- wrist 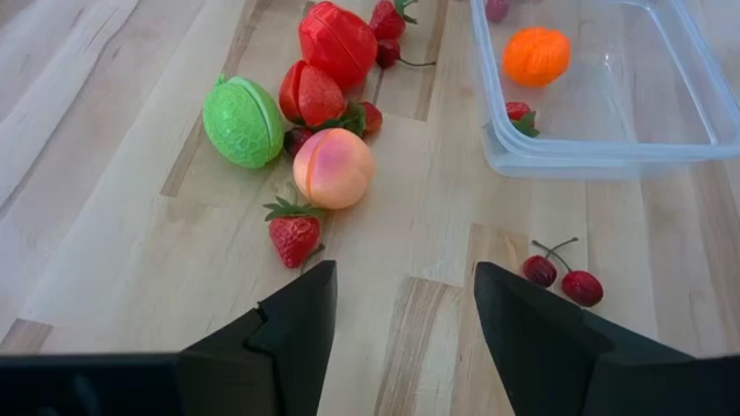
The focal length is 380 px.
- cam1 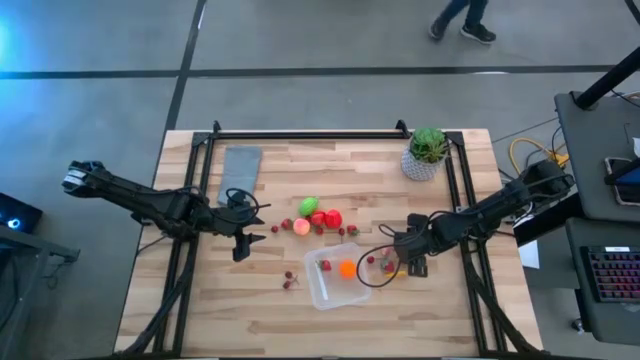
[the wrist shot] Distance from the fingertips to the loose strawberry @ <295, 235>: 5.3 inches.
